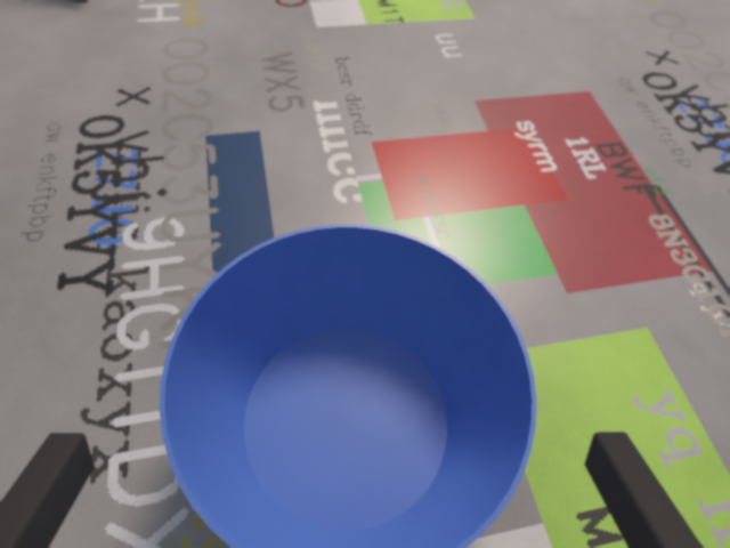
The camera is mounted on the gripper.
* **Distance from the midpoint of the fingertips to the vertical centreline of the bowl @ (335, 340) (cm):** 2.3
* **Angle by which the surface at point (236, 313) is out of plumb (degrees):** 16
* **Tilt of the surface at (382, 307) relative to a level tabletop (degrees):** 61
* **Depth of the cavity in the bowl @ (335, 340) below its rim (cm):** 4.0
